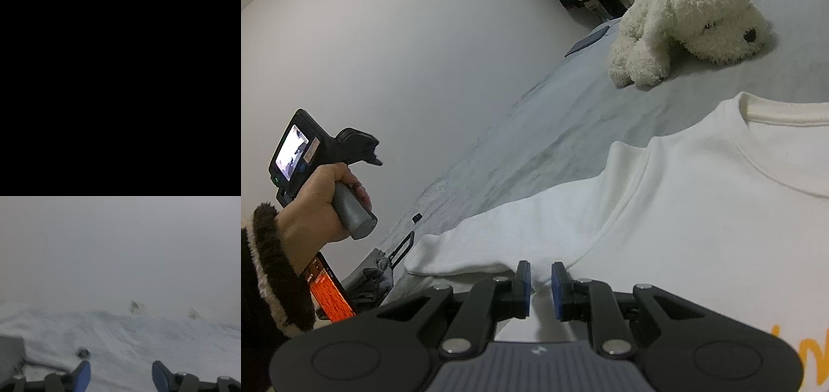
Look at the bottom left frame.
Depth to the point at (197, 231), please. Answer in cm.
130.3

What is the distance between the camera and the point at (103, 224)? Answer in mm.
1159

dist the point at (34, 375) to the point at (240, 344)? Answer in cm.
73.8

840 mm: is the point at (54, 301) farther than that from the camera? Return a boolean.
true

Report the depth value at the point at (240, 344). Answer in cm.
66.5

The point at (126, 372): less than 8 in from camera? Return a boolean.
false

